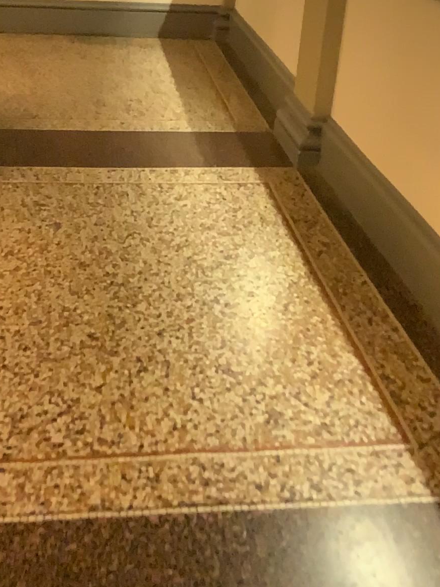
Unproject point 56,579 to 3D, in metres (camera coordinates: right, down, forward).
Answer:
(-0.34, 0.59, 1.68)

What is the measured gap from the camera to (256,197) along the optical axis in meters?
3.49

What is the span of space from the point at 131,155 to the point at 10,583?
2.52m

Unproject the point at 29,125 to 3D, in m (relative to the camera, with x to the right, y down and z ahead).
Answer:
(-1.00, -0.88, 4.09)

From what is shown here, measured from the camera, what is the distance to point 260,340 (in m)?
2.51

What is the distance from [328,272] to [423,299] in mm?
371

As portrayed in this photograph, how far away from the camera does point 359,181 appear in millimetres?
3351

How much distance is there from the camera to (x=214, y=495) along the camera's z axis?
192 centimetres

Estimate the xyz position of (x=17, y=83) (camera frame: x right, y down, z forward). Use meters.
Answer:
(-1.22, -1.26, 4.70)

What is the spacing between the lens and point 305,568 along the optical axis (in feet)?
5.77

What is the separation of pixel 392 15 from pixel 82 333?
172 centimetres

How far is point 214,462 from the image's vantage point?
2.02 m

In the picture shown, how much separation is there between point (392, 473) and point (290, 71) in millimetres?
3150

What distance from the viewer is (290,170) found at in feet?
12.5

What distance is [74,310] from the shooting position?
8.50ft

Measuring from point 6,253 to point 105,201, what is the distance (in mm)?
604

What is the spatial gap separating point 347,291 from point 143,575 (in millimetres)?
1381

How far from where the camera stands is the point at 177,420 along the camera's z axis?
84.8 inches
